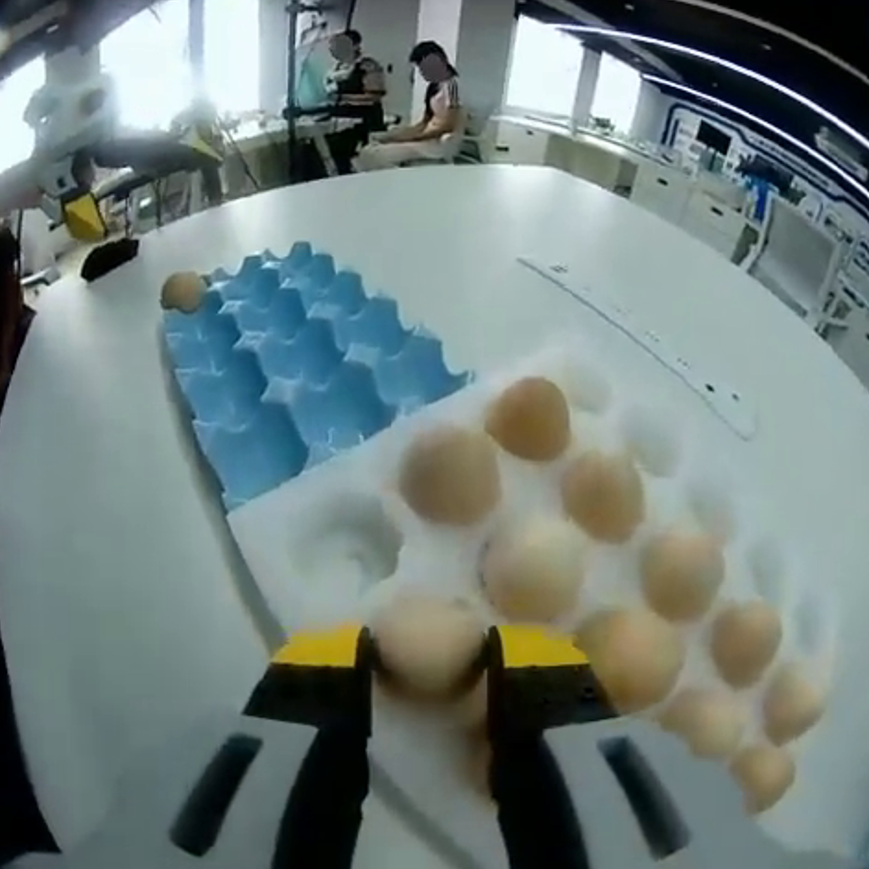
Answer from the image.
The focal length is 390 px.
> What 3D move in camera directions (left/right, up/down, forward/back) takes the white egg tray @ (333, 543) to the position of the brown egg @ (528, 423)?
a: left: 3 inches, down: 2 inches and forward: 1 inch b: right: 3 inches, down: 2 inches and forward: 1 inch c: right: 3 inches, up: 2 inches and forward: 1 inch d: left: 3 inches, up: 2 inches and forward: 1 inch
c
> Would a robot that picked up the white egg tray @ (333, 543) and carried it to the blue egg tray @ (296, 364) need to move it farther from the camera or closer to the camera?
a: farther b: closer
a
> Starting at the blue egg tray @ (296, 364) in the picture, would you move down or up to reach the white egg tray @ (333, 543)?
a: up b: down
b
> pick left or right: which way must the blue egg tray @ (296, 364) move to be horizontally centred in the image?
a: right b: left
a
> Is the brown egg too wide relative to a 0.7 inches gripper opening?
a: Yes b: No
a
